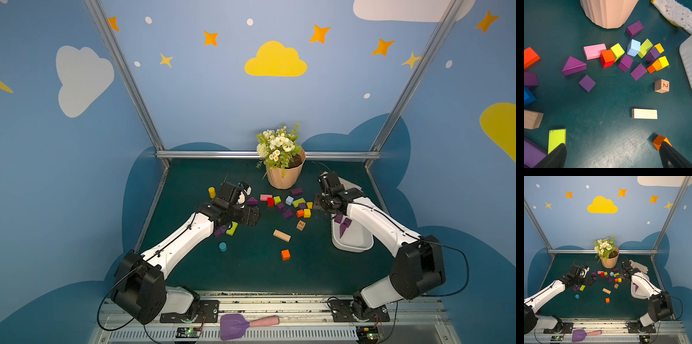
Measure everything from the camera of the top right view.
1. How much farther forward along the gripper's pointing direction is the cube at <586, 83> than the fingertips in mm? Leave out the unit.
152
2. How much farther forward along the gripper's pointing direction is the wedge at <573, 66> than the fingertips in mm? Leave out the unit.
155
3. Before grasping the wedge at <573, 66>, does the gripper need to go left? Yes or no?
Yes
4. What is the up/down distance the TCP must travel in the tool frame to align with the wedge at <573, 66> in mm? Leave out the unit. Positive means up.
38
5. In the left-right direction, how far is the cube at <586, 83> from the fingers in mm? Leave out the unit. Positive means right.
-62
